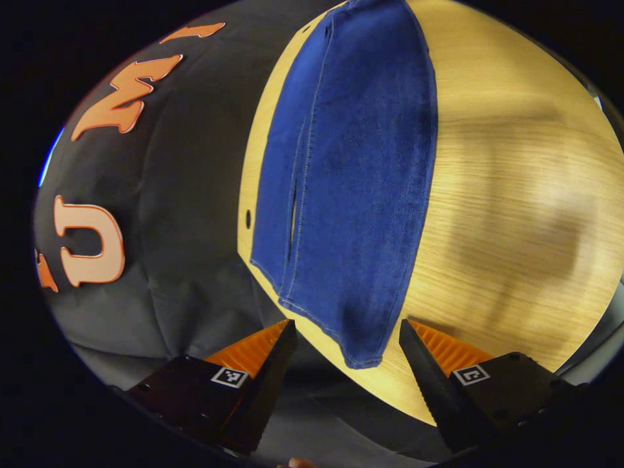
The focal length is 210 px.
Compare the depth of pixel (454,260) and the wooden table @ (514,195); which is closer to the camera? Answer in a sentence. The wooden table @ (514,195) is in front.
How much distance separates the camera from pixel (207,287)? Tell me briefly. Roughly 63.4 cm from the viewpoint.
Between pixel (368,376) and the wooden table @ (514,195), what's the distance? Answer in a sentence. The distance is about 25.6 cm.
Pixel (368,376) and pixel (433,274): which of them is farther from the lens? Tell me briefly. Probably pixel (368,376).
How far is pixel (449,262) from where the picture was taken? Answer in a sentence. It's roughly 11.4 cm from the lens.
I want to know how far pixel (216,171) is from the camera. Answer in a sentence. The depth is 58.9 cm.
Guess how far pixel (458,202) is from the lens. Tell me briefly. Close to 10.6 cm.
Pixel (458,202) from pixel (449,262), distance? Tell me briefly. ~4.5 cm
